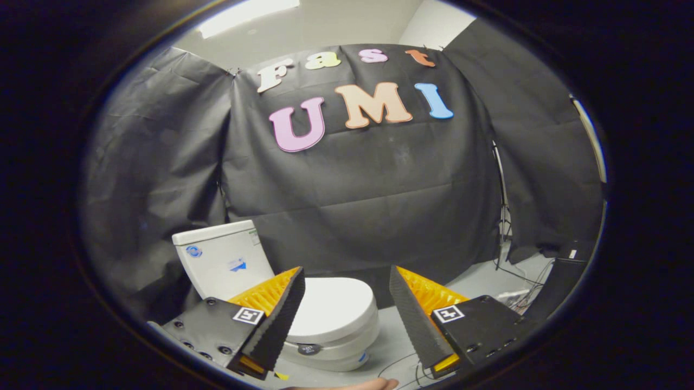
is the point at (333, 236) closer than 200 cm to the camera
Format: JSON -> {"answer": true}
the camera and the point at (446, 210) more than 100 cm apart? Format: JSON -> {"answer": false}
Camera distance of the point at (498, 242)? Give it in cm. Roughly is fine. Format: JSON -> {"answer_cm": 82}
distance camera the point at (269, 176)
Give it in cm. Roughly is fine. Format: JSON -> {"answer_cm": 81}
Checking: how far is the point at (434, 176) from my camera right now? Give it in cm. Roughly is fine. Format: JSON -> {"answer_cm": 76}
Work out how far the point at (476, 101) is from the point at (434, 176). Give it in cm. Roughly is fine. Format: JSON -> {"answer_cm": 74}
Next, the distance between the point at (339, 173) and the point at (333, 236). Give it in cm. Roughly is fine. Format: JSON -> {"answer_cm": 33}
